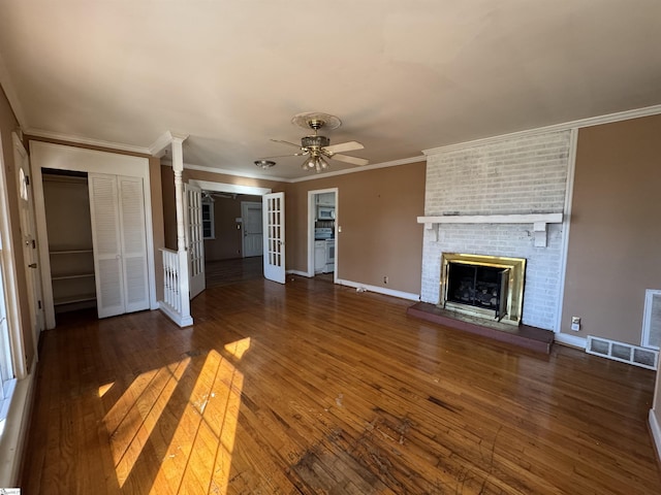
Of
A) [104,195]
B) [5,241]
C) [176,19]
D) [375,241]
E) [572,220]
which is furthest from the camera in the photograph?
[375,241]

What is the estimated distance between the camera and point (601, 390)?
229 cm

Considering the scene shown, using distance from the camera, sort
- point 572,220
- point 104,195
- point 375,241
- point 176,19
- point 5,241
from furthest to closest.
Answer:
point 375,241
point 104,195
point 572,220
point 5,241
point 176,19

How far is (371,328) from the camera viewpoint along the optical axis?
357cm

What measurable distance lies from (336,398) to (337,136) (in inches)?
110

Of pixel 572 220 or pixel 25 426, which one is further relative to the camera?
pixel 572 220

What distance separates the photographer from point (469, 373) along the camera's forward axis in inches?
99.3

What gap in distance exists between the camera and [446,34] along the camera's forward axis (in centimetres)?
158

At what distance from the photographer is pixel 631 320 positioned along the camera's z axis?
274cm

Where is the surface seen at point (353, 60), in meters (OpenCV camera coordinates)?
(0.15, -1.24, 1.83)

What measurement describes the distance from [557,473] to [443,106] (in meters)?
2.74

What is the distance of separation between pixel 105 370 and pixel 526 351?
415cm

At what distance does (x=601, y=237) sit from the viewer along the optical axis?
9.43 ft

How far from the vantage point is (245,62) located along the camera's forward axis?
1864 millimetres

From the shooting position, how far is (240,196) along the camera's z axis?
29.8 ft

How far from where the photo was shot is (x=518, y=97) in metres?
2.38

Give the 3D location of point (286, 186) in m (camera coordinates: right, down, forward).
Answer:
(-1.06, -1.49, 6.73)

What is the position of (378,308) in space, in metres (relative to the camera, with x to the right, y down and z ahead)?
(0.75, 0.96, 4.34)

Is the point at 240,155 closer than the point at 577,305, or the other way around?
the point at 577,305

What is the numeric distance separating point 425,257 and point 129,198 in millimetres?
4383

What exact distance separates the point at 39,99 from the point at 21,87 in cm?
23

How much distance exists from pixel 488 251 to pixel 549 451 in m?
2.45
